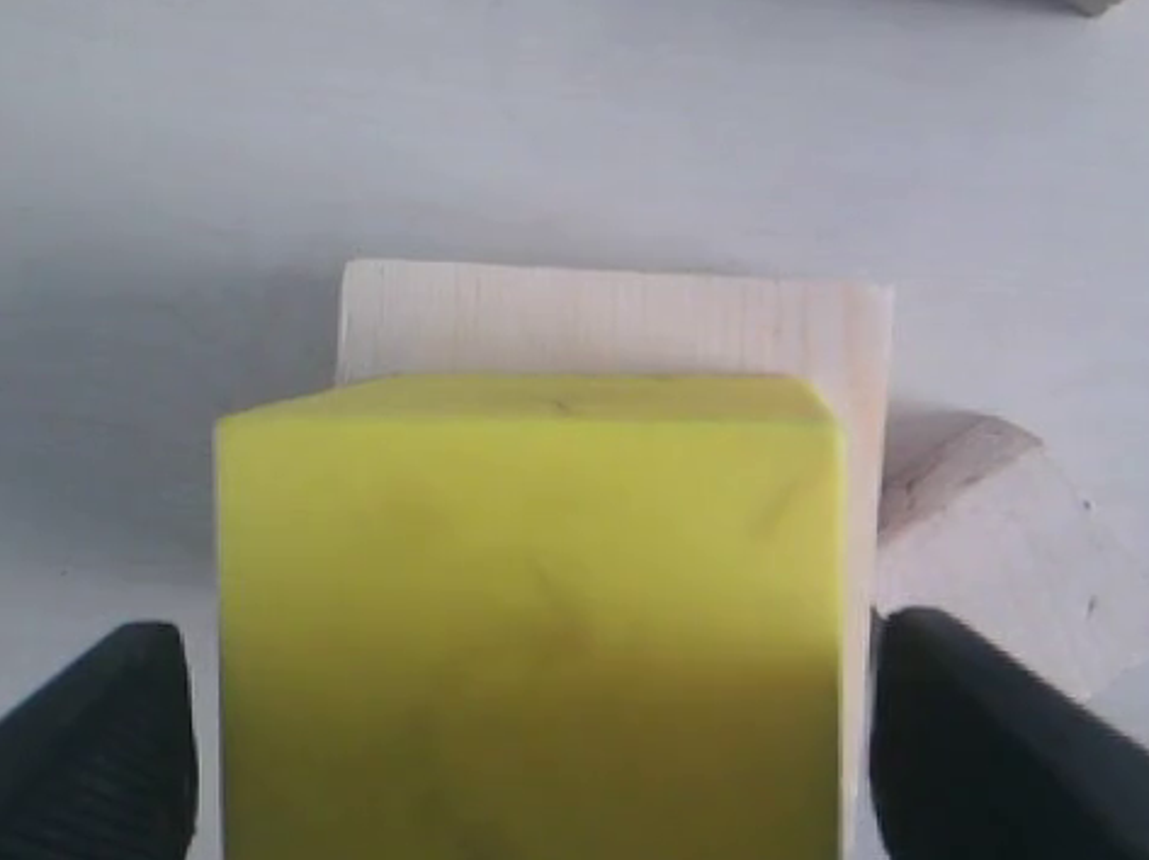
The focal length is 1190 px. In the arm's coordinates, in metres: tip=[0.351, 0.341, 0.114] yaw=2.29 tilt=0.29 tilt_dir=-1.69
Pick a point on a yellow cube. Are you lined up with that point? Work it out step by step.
Yellow cube: pixel (530, 610)
Spot straight below the gripper: (534, 707)
Offset right in the picture ≈ 0.001 m
Offset up in the picture ≈ 0.013 m
Picture right, in the arm's axes = (cos(yaw), sin(yaw)) = (cos(2.29), sin(2.29)) = (-0.659, 0.752)
Picture up, in the arm's axes = (-sin(yaw), cos(yaw)) = (-0.752, -0.659)
Move = offset right × picture right + offset up × picture up = 0.001 × (-0.659, 0.752) + 0.013 × (-0.752, -0.659) = (-0.010, -0.008) m
New position = tip + move = (0.351, 0.341) + (-0.010, -0.008) = (0.341, 0.333) m
Distance to move = √((-0.010)² + (-0.008)²) = 0.013 m
Lined up (within 0.02 m)? 0.013 < 0.02, so yes
